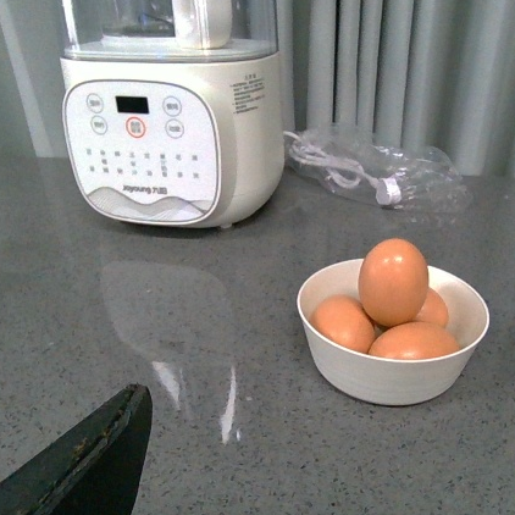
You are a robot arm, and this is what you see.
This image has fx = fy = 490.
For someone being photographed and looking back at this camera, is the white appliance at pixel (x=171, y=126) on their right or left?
right
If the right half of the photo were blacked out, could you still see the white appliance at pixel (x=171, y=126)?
yes
